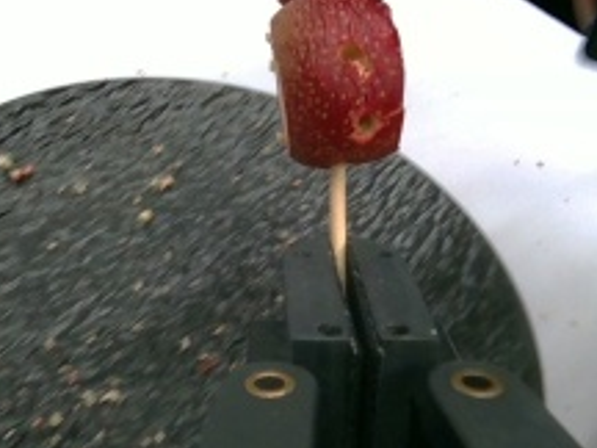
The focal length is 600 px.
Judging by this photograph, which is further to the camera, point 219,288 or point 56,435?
point 219,288

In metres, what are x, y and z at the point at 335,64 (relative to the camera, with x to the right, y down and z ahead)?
(0.005, -0.024, 0.092)

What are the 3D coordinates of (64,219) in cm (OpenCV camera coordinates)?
(-7.7, -0.1, 19.5)

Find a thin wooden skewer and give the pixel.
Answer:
(335, 219)

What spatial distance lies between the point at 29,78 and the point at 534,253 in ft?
0.770

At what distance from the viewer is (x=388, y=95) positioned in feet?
0.307

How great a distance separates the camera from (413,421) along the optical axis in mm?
77

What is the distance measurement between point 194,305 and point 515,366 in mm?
103

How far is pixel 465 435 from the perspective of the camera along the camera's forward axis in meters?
0.062

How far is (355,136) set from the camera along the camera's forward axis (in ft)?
0.308

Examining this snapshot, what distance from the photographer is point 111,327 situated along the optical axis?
0.174m

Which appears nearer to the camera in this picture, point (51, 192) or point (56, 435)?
point (56, 435)

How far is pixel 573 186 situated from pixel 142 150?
0.219m

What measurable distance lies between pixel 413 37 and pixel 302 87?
0.321 m

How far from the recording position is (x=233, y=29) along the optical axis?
0.338 m

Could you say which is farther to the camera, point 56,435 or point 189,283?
point 189,283

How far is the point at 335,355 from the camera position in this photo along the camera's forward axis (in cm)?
7.8

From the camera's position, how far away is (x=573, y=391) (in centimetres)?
21.6
